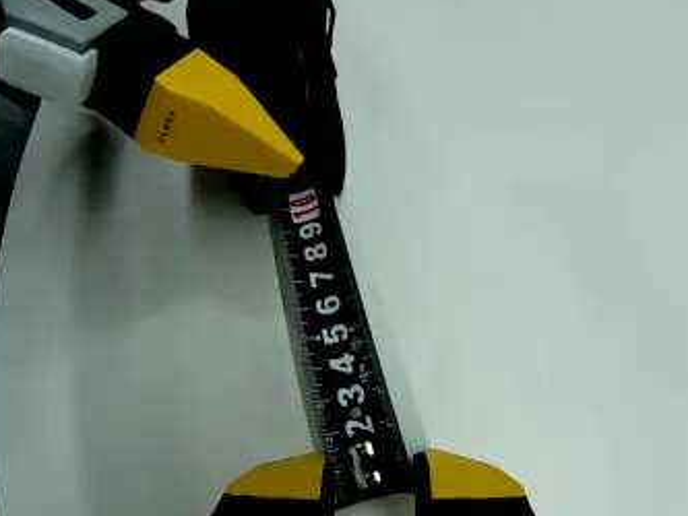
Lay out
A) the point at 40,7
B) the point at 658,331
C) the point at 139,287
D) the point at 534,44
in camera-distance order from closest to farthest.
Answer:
the point at 40,7
the point at 658,331
the point at 139,287
the point at 534,44

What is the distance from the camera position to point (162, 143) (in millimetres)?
131

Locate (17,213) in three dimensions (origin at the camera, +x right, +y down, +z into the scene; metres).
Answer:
(-0.178, -0.021, 0.189)

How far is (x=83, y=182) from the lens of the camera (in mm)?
193

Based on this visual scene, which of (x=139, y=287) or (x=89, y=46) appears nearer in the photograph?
(x=89, y=46)

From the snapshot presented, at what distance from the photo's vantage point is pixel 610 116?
176 millimetres

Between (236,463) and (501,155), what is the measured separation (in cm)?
15.5

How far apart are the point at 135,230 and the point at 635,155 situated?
22.7 centimetres

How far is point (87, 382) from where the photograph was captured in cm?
14.6

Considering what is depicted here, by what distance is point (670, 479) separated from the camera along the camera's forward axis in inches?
4.24

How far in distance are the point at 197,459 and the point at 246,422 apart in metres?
0.02

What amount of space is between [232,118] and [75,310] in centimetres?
10.8

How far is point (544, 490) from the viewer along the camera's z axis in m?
0.12

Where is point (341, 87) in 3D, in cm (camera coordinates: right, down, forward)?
(-0.2, -8.0, 19.5)

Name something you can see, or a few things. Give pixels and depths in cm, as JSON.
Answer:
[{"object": "case", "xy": [292, 21], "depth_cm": 13.8}]

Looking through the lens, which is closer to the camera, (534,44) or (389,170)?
(389,170)

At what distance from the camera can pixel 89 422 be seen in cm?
13.9

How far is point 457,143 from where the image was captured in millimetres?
175
